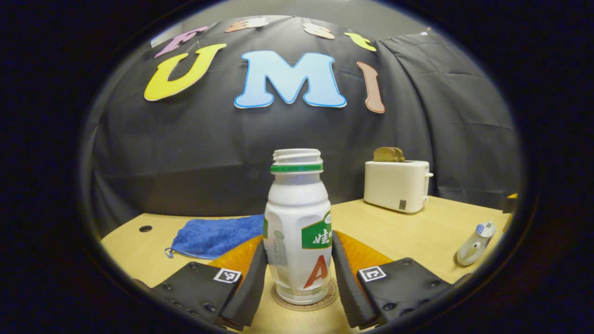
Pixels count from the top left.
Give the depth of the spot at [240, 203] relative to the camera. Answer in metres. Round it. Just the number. 0.42
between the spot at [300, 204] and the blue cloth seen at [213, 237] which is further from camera blue cloth seen at [213, 237]
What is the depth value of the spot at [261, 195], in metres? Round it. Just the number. 0.44
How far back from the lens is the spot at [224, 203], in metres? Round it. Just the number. 0.41
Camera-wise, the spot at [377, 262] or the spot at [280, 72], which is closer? spot at [377, 262]
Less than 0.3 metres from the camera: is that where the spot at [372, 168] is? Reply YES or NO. NO
